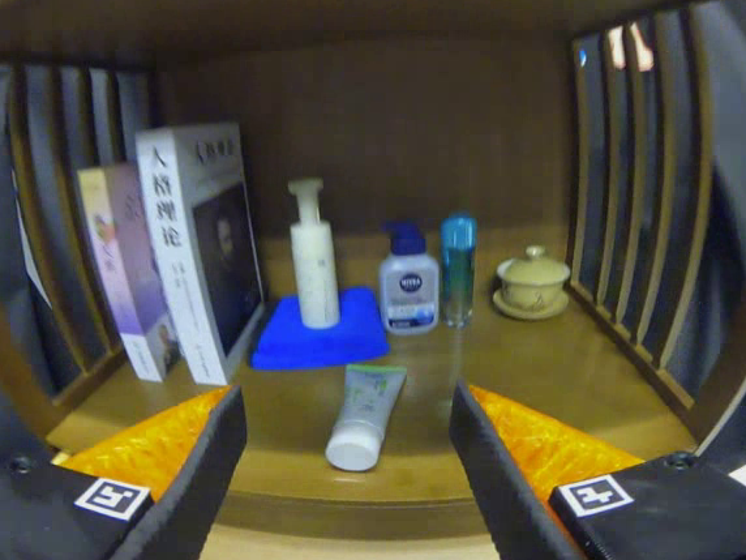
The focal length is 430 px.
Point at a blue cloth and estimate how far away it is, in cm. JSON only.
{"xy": [295, 346], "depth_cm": 40.4}
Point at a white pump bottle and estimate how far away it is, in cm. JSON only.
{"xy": [312, 231], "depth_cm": 43.6}
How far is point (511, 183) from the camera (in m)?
0.50
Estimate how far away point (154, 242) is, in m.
0.33
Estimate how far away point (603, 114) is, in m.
0.38
